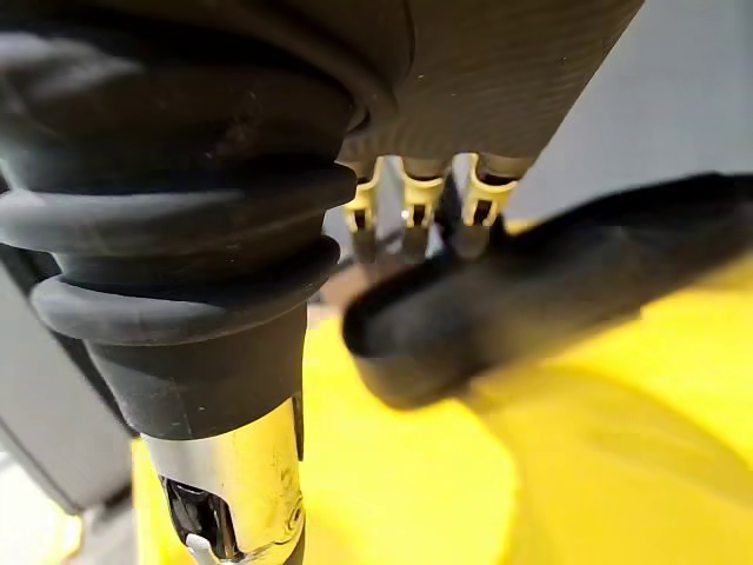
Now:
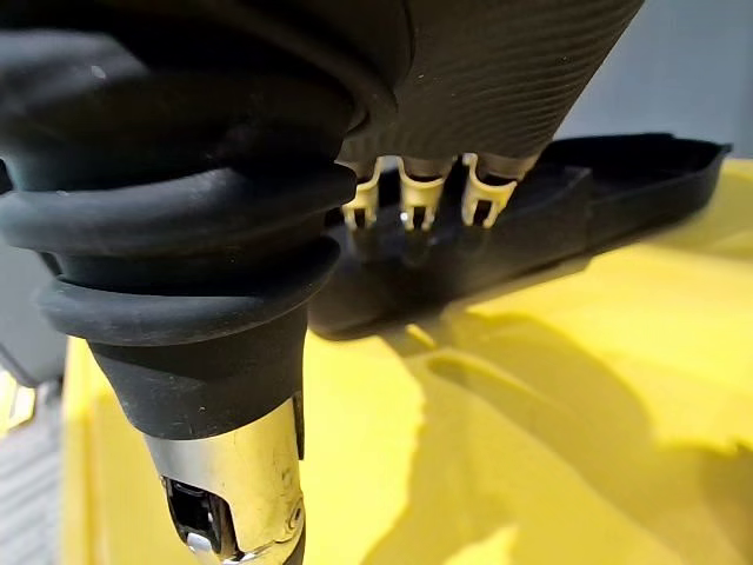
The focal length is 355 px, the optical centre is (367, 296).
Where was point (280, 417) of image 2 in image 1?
on the gripper
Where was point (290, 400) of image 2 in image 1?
on the gripper
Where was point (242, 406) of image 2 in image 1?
on the gripper
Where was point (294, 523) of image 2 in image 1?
on the gripper
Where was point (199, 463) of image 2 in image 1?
on the gripper
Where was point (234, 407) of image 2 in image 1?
on the gripper
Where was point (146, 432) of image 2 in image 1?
on the gripper
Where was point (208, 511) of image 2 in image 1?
on the gripper
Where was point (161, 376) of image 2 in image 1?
on the gripper
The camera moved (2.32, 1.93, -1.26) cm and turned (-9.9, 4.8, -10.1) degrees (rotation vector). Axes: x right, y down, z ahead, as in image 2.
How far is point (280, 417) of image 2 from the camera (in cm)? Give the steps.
Same point in image 1: it moves with the camera, so can't triangulate
Depth ≈ 7.6 cm
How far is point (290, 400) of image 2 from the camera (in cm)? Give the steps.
Same point in image 1: it moves with the camera, so can't triangulate
Depth ≈ 7.6 cm
